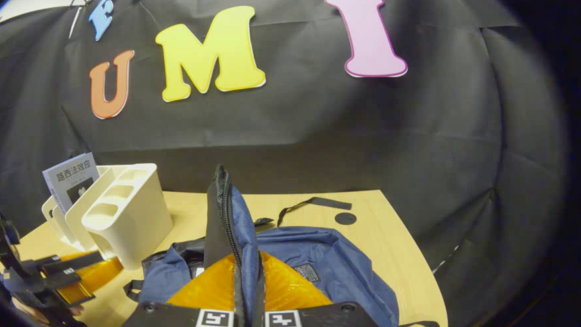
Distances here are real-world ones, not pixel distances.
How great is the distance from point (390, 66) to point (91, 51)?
121.6cm

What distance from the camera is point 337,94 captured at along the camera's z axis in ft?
1.65

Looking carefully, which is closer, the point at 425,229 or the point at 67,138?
the point at 425,229

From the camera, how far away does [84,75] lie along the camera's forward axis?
23.23 inches

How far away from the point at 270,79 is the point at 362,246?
49.1cm

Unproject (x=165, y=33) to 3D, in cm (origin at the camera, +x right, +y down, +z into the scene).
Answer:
(-38.3, -51.6, 51.2)

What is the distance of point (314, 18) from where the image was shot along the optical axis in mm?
450

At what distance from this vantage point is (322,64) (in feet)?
1.58

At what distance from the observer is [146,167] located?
426 mm

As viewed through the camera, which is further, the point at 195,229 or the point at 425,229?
the point at 425,229

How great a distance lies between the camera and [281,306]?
0.08 metres

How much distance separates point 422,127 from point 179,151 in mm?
719

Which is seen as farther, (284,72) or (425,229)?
(425,229)

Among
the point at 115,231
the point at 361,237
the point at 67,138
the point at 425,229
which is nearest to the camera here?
the point at 115,231

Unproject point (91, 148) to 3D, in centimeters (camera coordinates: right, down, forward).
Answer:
(-91.1, -10.3, 69.2)

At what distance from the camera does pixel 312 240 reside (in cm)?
37.8

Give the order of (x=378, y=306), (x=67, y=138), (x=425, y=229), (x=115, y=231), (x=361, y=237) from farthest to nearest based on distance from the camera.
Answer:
(x=67, y=138) > (x=425, y=229) > (x=361, y=237) > (x=115, y=231) > (x=378, y=306)

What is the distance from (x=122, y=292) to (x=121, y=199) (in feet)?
0.73

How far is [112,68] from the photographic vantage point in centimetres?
57.0

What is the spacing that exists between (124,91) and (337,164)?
2.591 ft

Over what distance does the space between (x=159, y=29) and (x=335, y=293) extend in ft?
3.09

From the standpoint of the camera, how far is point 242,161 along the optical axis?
60.5cm

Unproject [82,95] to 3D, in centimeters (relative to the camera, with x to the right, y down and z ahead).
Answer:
(-96.3, -41.4, 62.0)
